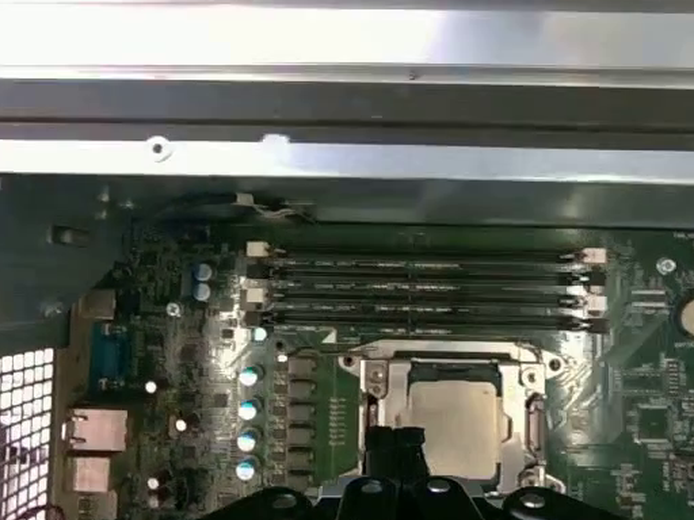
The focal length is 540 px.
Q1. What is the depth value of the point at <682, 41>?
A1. 27.7 centimetres from the camera.

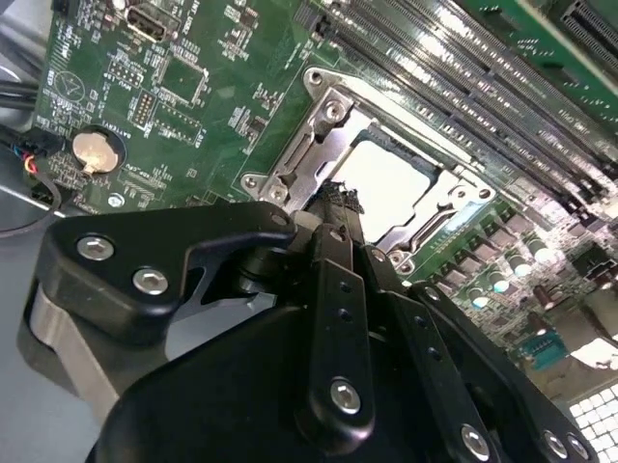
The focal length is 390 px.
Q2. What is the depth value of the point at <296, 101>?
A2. 15.8 centimetres from the camera.

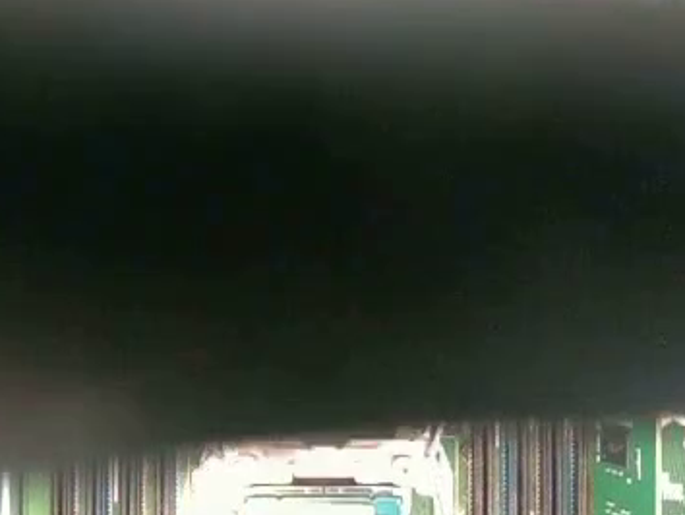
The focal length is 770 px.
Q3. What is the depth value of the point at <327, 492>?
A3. 22.1 centimetres from the camera.

